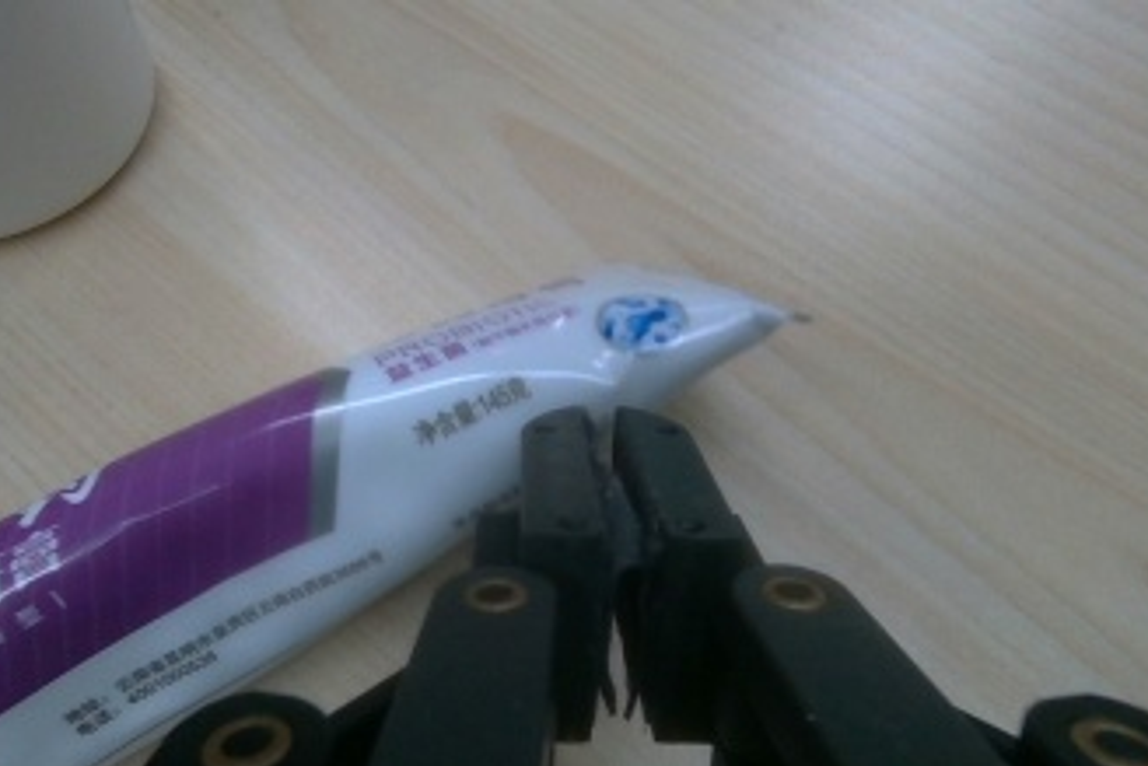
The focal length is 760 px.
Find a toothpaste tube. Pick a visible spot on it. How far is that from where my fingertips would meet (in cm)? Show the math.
Where the fingertips would meet: at (587, 463), depth ≈ 11.2 cm
Toothpaste tube: at (26, 655), depth ≈ 10.2 cm
Ahead = object depth - fingertip depth = 10.2 - 11.2 = -1.0 cm
Right of the fingertips ≈ -7.7 cm
Down from the fingertips ≈ 2.6 cm
Distance = √(ahead² + right² + down²) = √((-1.0)² + (-7.7)² + 2.6²) = 8.2 cm
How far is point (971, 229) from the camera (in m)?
0.155
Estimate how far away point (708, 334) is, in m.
0.099
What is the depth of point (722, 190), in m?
0.156
